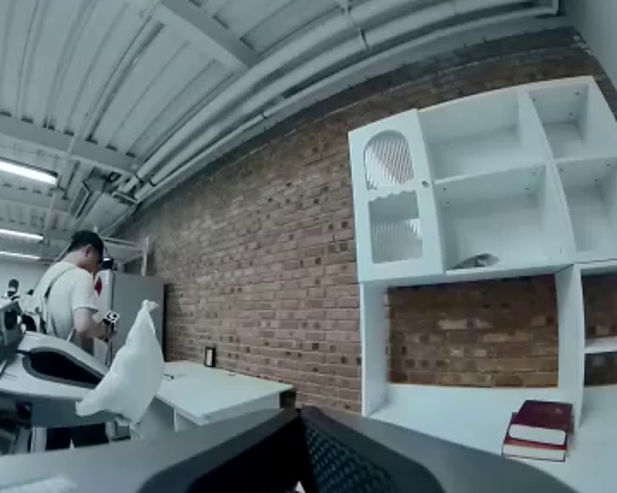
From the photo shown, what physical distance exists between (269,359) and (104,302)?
1753 millimetres

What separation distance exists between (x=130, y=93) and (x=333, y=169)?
1.959 meters

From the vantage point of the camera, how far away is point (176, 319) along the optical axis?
7.434 feet

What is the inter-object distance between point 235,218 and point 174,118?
1297 mm

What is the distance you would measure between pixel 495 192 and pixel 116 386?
46.45 inches

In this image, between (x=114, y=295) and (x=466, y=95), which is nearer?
(x=466, y=95)

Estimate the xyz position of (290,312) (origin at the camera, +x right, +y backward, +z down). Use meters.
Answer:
(-0.106, -1.503, 0.390)

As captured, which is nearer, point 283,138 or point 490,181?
point 490,181

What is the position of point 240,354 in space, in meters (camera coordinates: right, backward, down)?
(-0.474, -1.681, 0.742)

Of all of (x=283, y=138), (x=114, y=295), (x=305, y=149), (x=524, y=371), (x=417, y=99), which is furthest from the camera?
(x=114, y=295)

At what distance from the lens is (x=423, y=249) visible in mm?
839

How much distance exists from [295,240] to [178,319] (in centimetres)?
151.4

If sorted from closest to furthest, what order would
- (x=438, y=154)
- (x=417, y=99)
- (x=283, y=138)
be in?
1. (x=438, y=154)
2. (x=417, y=99)
3. (x=283, y=138)

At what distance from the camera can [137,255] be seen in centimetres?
302.4

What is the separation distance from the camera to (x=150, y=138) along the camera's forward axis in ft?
8.287

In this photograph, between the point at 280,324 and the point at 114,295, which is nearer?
the point at 280,324

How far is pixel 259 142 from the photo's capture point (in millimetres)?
2009

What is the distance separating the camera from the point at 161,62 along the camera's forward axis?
1.679m

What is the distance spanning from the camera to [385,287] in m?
1.184

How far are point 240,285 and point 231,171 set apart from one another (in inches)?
38.77

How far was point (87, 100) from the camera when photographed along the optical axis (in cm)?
189.6

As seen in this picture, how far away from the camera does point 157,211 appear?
9.735 ft

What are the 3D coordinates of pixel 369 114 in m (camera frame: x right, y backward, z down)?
(0.355, -1.463, -0.774)
